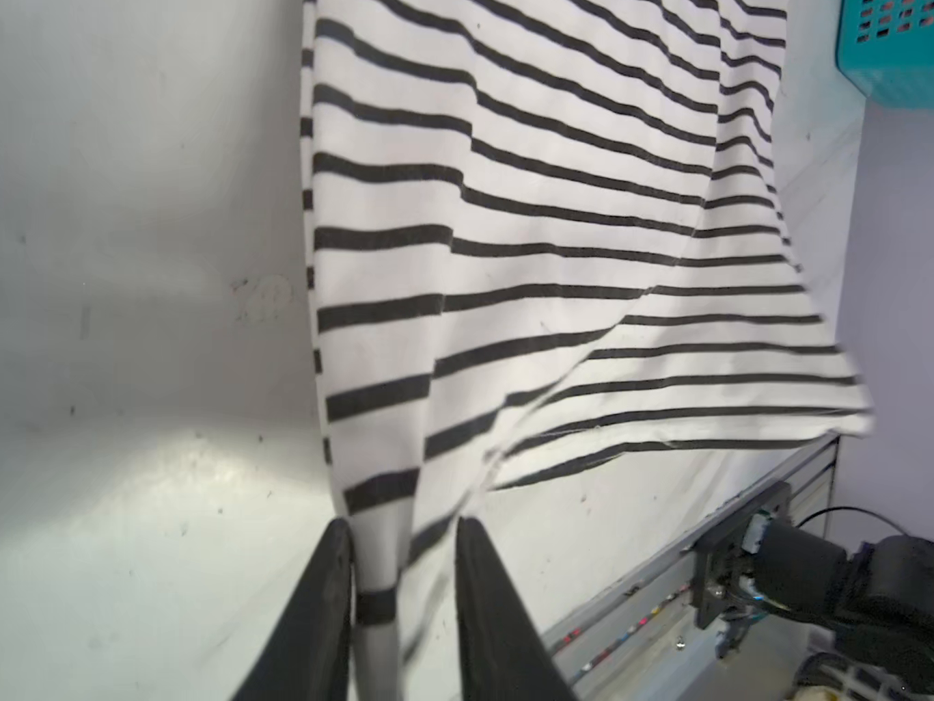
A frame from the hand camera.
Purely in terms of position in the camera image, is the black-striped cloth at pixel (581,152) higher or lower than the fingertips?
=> higher
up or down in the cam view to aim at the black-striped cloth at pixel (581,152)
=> up
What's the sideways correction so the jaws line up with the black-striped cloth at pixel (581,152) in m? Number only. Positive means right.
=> 0.078
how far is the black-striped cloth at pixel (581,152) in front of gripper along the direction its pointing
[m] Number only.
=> 0.144
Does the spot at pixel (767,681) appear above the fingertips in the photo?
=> no
